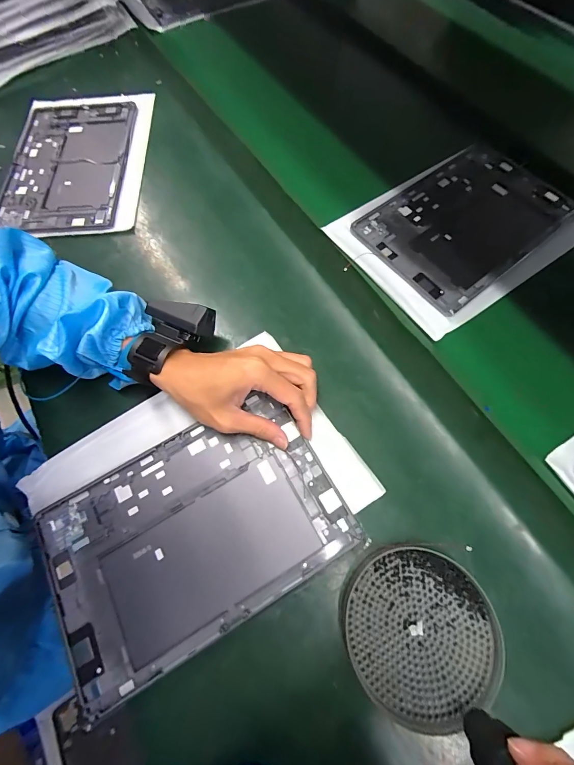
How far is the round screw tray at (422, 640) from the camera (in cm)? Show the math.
Edges: (424, 546), (425, 735)
True size ≈ 14.6 cm
Apparent size = √((425 − 424)² + (735 − 546)²) = 189 px
Focal length ≈ 340 px
Depth = focal length × true size / apparent size = 340 × 14.6 / 189 = 26.3 cm
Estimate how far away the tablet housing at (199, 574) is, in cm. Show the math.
Edges: (61, 623), (318, 459)
True size ≈ 27.3 cm
Apparent size = √((318 − 61)² + (623 − 459)²) = 305 px
Depth = focal length × true size / apparent size = 340 × 27.3 / 305 = 30.4 cm
